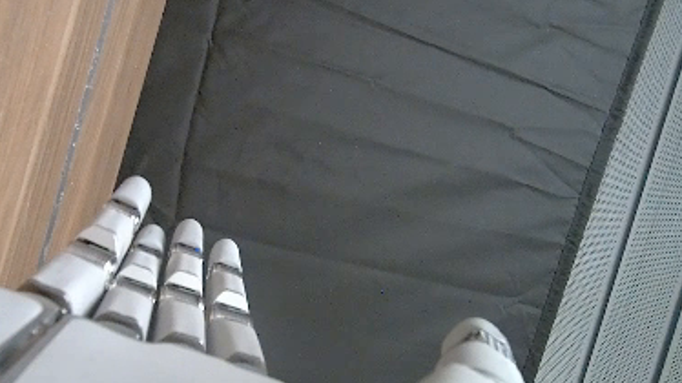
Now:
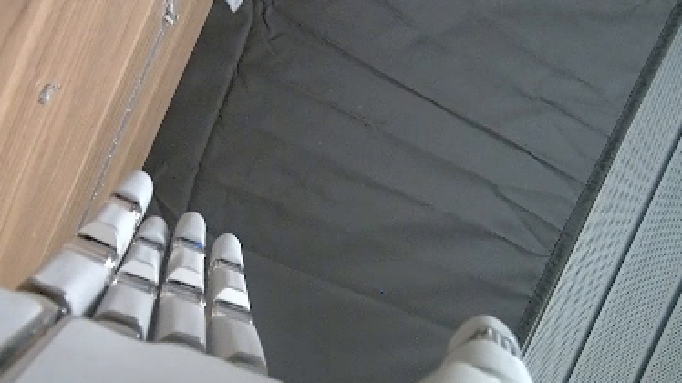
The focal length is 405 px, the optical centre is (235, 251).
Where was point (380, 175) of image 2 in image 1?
[385, 135]
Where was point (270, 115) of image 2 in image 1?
[256, 86]
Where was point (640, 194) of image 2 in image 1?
[655, 115]
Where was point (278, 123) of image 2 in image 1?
[265, 93]
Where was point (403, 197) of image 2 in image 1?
[413, 156]
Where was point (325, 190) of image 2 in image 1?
[327, 160]
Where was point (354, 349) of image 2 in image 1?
[380, 330]
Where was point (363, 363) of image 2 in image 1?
[392, 345]
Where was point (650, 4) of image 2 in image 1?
out of view
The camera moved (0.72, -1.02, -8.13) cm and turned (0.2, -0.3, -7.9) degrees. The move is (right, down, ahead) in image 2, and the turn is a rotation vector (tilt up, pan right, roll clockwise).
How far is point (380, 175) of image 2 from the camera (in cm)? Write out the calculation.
Match in image 1: (385, 135)
Lens distortion: small, but non-square pixels can throw off triangulation
Estimated depth ≈ 79.2 cm
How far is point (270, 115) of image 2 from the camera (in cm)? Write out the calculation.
Match in image 1: (256, 86)
Lens distortion: small, but non-square pixels can throw off triangulation
Estimated depth ≈ 75.3 cm
